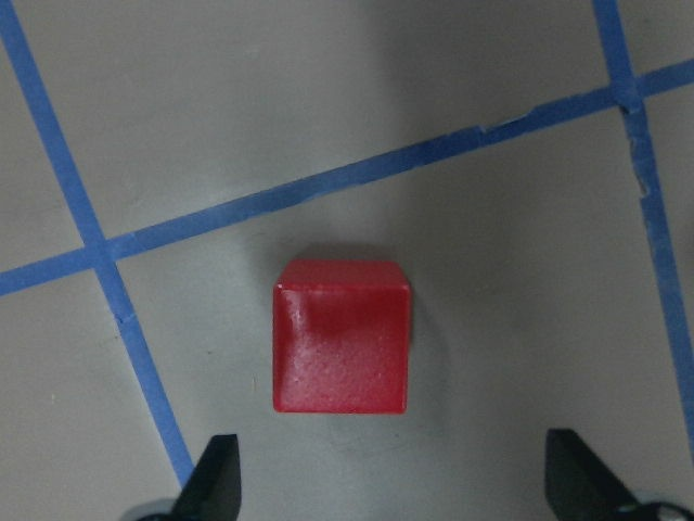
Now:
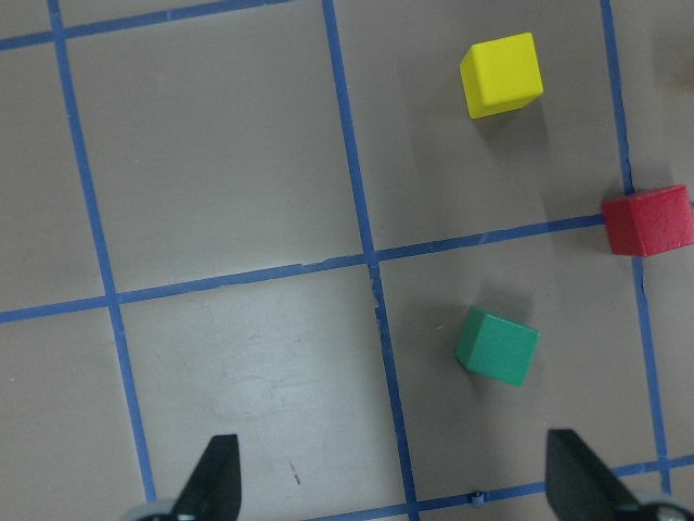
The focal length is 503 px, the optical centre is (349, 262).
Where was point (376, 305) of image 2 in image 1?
[644, 192]
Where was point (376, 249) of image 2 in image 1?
[638, 72]
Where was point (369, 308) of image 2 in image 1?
[627, 201]
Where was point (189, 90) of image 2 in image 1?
out of view
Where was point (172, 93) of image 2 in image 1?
out of view
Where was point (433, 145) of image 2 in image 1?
out of view
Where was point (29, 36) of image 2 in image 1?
out of view
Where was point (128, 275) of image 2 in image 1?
[124, 201]
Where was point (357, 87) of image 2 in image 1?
out of view
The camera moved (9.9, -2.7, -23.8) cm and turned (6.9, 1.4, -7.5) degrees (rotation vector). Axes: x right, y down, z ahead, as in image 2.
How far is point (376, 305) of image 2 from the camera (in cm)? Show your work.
Same point in image 1: (644, 192)
Lens distortion: small
Without the rotation = (644, 192) rotated by (-6.9, -1.4, 7.5) degrees = (629, 291)
Parallax in x = 629 - 376 = 253 px
Pixels from centre = 629 - 349 = 280 px
Depth = (focal length * move right - pixels from centre * move ahead) / parallax = (503 * 9.9 - 280 * (-23.8)) / 253 = (4979.7 - (-6664)) / 253 = 11643.7 / 253 = 46.0 cm
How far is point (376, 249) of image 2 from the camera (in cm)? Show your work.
Same point in image 1: (638, 72)
Lens distortion: small
Without the rotation = (638, 72) rotated by (-6.9, -1.4, 7.5) degrees = (630, 177)
Parallax in x = 630 - 376 = 254 px
Pixels from centre = 630 - 349 = 281 px
Depth = (focal length * move right - pixels from centre * move ahead) / parallax = (503 * 9.9 - 281 * (-23.8)) / 254 = (4979.7 - (-6687.8)) / 254 = 11667.5 / 254 = 45.9 cm
